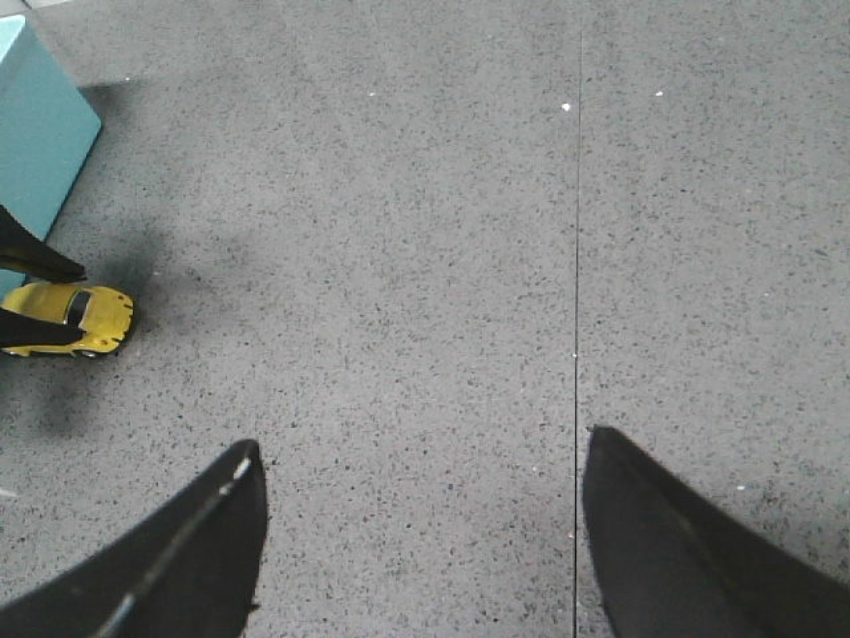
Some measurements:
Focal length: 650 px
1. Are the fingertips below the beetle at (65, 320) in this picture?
Yes
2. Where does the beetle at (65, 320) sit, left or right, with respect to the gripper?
Left
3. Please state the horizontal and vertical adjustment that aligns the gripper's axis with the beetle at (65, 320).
Left 227 mm and down 84 mm
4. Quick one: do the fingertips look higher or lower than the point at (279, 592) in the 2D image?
Higher
